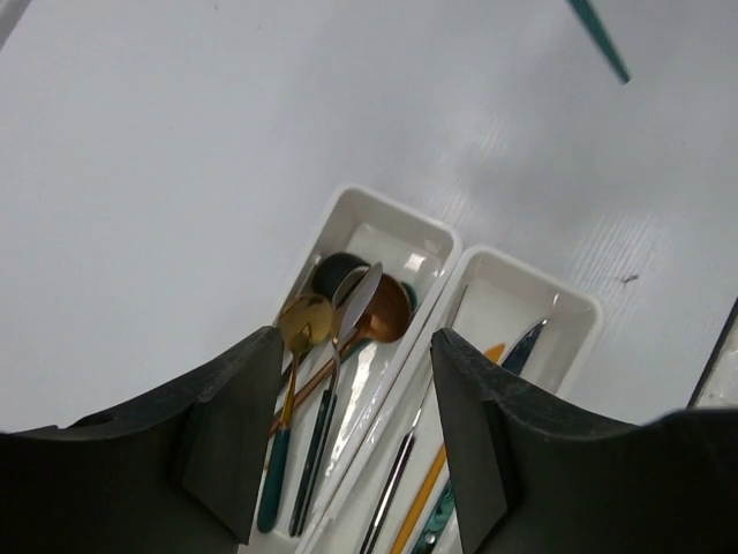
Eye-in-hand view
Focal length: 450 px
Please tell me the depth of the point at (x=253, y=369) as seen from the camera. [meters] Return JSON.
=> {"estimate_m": 0.117}
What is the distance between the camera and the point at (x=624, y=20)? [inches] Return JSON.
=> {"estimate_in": 14.4}
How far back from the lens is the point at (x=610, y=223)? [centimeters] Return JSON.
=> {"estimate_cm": 34.2}
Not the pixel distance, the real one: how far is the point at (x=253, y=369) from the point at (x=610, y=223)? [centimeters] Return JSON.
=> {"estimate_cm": 31.8}
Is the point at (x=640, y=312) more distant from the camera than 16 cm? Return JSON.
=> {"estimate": true}
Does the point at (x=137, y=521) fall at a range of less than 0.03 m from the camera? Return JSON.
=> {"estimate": false}
